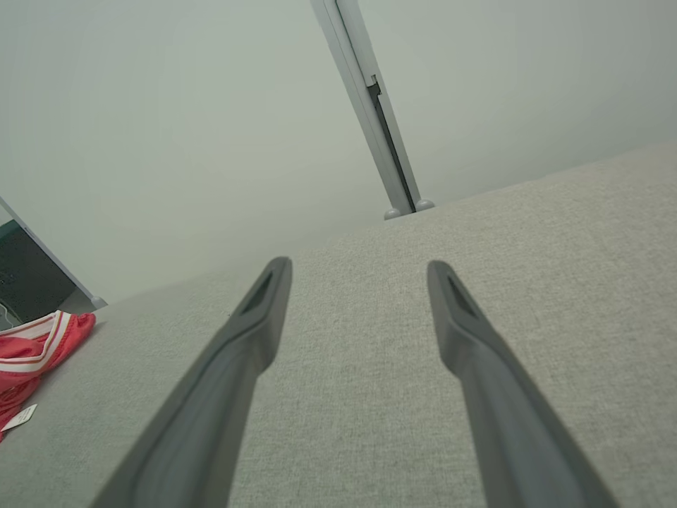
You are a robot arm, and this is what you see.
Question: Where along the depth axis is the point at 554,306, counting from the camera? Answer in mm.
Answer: approximately 217 millimeters

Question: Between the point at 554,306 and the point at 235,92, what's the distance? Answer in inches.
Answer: approximately 25.8 inches

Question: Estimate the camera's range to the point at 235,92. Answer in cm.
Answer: approximately 66.3 centimeters

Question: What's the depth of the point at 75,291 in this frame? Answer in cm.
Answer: approximately 218.6 centimeters

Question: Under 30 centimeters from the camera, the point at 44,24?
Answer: nope

